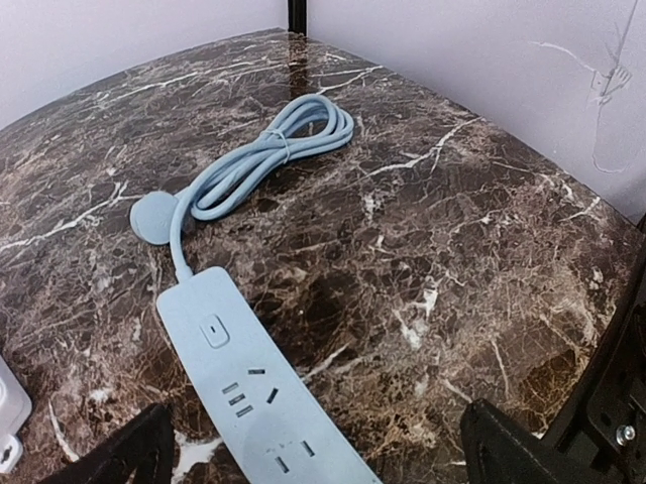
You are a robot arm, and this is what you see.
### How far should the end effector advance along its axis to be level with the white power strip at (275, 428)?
2.6 centimetres

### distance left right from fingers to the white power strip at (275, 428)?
1.9 centimetres left

